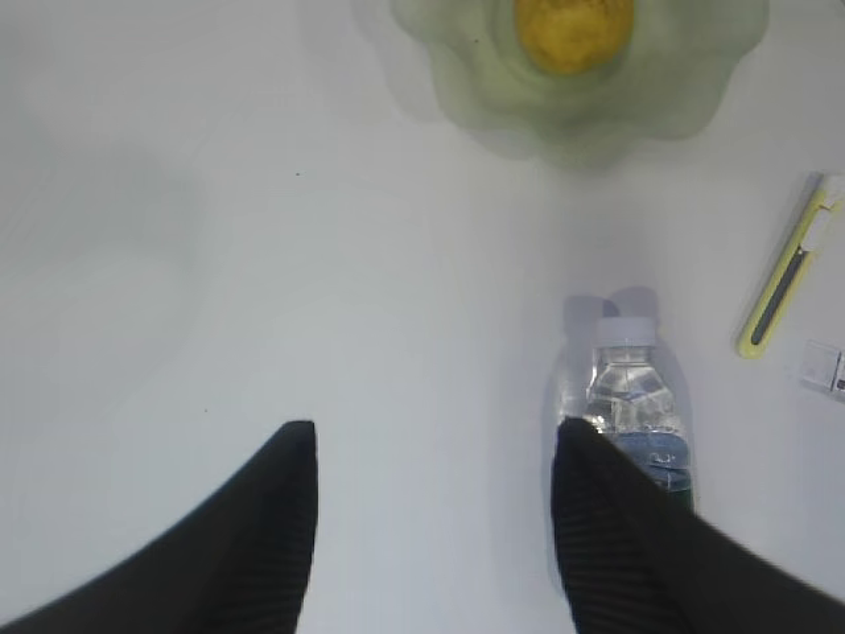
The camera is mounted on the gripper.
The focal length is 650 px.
Please find the distance between the bottle near (629, 396) and the gripper's fingertips.
A: 10.7 in
B: 6.4 in
A
